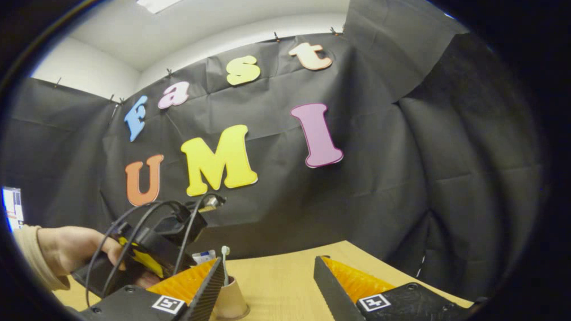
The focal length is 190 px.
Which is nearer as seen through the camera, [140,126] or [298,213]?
[298,213]

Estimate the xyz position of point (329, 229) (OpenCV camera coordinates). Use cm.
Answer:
(18.2, 30.9, 66.7)

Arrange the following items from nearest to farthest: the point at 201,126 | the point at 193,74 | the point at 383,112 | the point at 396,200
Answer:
1. the point at 396,200
2. the point at 383,112
3. the point at 201,126
4. the point at 193,74

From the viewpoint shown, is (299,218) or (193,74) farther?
(193,74)

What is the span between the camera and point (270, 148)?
30.58 inches

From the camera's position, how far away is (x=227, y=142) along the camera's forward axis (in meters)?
0.82

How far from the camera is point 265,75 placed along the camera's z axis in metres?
0.94

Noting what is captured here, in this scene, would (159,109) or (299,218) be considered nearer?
(299,218)

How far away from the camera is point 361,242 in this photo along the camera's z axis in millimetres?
627

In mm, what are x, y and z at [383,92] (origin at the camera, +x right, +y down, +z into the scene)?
(475, -381, 719)

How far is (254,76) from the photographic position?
0.95 metres

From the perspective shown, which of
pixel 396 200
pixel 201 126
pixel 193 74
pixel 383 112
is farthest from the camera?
pixel 193 74

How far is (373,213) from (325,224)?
206mm

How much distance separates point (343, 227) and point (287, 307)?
0.46 m

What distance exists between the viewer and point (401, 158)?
0.64m

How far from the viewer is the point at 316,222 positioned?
0.67m

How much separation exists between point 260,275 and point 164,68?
103.56 inches

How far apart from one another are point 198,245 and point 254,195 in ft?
1.21

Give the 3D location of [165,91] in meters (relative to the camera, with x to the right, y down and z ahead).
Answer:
(-0.871, -0.621, 1.037)

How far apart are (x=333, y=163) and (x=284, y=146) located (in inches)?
8.64

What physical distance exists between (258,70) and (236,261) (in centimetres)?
114.2

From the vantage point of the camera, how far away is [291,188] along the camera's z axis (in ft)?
2.31

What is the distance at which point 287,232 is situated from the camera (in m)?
0.67
